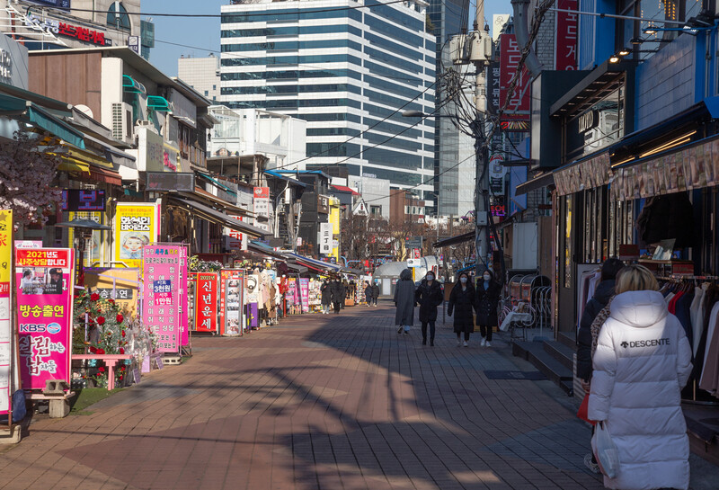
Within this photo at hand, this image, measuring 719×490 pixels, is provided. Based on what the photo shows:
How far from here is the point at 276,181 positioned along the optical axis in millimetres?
62781

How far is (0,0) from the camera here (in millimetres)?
31938

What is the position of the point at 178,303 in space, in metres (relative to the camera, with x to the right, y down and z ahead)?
(-3.39, 1.09, 15.84)

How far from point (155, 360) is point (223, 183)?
24.2m

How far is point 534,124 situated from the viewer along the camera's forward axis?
762 inches

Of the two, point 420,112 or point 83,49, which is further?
point 420,112

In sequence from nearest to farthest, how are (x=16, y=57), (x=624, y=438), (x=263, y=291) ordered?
(x=624, y=438)
(x=16, y=57)
(x=263, y=291)

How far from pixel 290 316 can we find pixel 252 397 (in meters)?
26.3

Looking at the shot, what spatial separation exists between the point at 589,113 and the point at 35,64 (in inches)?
596

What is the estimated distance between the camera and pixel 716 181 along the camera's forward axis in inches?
271

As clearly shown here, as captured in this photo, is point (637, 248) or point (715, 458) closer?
point (715, 458)

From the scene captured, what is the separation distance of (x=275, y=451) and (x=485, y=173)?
1796 cm

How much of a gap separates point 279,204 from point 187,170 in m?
32.9

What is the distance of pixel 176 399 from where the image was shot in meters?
11.4

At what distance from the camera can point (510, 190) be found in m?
36.7

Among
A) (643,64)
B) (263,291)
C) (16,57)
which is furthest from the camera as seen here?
(263,291)

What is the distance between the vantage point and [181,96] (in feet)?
101

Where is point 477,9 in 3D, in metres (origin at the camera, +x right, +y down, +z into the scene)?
(4.47, -8.91, 31.97)

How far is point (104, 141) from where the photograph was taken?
1759 centimetres

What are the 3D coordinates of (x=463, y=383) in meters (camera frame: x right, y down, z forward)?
(1.61, 2.15, 13.14)

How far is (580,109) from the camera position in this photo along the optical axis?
17.2 m

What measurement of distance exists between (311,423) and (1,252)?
3805 mm

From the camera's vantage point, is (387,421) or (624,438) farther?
(387,421)
